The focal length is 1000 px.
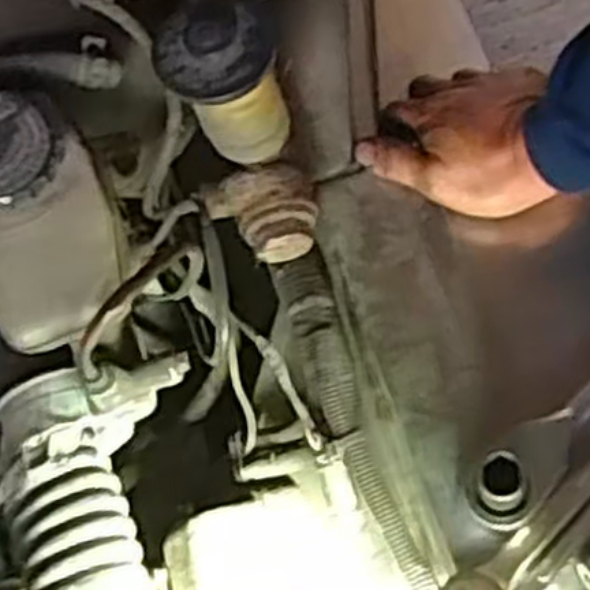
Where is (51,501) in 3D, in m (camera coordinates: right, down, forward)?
(-0.123, 0.105, 0.552)

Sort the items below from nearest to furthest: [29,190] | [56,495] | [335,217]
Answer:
[29,190], [56,495], [335,217]

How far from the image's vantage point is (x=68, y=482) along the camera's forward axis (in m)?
0.560

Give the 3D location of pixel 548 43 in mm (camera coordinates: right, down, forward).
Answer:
(394, -393, 1504)

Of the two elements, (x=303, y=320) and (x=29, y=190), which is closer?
(x=29, y=190)

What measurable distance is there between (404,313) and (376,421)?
0.208ft

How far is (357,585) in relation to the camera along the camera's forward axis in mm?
630

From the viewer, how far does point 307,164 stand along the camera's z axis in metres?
0.622

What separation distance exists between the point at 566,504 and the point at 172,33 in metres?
0.314

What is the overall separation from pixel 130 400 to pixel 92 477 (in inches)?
2.32

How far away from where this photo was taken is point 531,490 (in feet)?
1.729

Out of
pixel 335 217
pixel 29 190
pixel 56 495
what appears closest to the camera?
pixel 29 190

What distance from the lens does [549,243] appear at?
0.618m

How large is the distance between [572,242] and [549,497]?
0.563 ft

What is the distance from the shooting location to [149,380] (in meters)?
0.535

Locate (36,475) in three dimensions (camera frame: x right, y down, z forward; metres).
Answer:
(-0.132, 0.093, 0.559)

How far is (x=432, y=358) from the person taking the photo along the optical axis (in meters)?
0.574

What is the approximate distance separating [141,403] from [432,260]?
184 mm

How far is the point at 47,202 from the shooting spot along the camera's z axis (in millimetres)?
501

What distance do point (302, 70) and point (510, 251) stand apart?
176 millimetres

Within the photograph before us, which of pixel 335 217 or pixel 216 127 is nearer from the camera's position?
pixel 216 127

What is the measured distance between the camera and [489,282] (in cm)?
60.5
